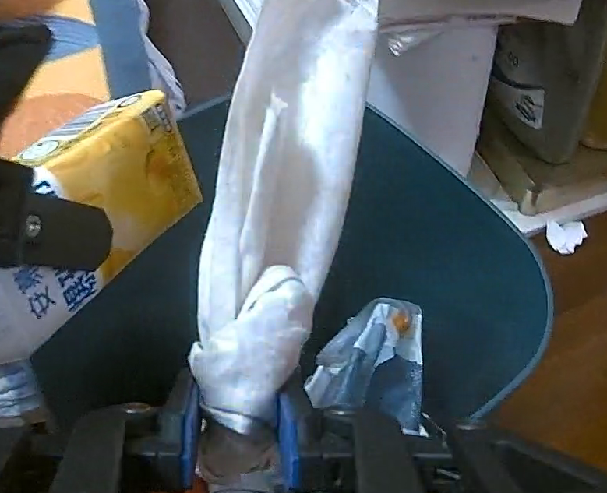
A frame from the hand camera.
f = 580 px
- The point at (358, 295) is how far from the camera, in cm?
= 42
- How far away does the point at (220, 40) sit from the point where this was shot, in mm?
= 1176
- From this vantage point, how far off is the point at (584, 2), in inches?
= 24
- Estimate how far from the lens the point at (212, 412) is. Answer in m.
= 0.12
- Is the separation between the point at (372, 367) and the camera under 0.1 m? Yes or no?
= no
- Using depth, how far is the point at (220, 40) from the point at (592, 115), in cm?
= 77
